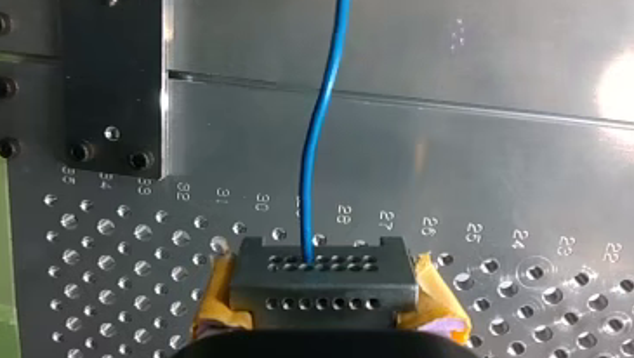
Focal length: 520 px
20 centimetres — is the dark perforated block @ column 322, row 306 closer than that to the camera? Yep.
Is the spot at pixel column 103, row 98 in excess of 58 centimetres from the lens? Nope.
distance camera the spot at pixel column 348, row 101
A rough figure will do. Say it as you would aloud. Twenty-three centimetres.
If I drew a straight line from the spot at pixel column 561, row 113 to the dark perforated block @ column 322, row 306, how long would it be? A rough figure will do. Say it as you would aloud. Sixteen centimetres.
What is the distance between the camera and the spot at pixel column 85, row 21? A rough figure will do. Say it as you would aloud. Twenty-four centimetres.
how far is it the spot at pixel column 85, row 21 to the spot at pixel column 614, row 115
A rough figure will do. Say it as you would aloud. Twenty-three centimetres.
